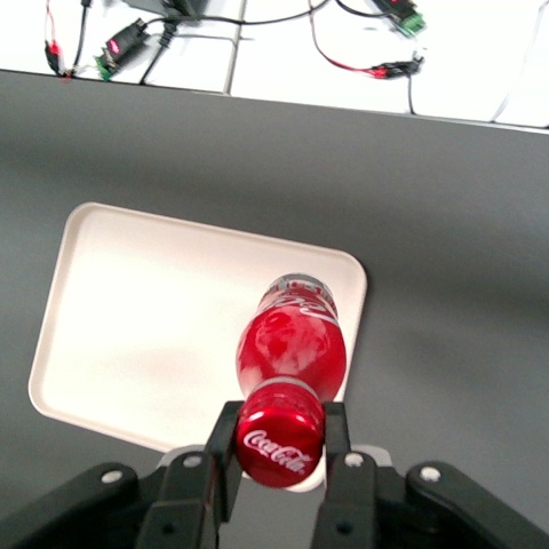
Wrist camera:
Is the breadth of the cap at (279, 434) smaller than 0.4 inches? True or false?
false
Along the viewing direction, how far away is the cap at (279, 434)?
About 5.0 inches.
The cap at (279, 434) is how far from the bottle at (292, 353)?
Roughly 2.1 inches in a straight line.
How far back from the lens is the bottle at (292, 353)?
Somewhere near 7.0 inches.
